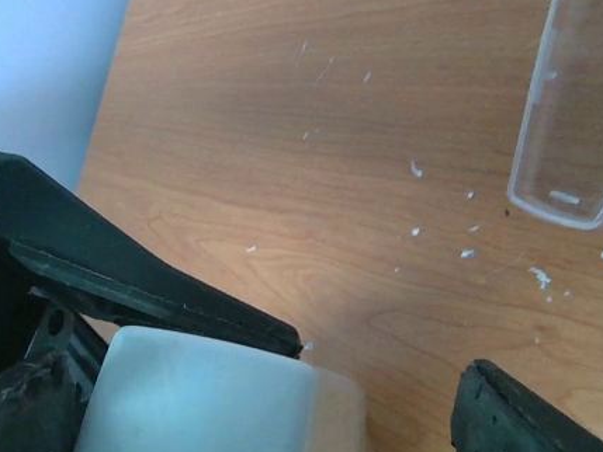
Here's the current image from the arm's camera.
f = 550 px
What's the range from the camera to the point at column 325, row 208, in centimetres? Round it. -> approximately 32 cm
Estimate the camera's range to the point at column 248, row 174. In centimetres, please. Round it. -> approximately 38 cm
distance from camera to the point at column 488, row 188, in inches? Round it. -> approximately 10 in
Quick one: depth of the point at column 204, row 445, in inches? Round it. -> approximately 4 in
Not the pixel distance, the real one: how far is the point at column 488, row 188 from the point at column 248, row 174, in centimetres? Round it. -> approximately 18 cm
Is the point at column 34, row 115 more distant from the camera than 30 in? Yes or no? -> no
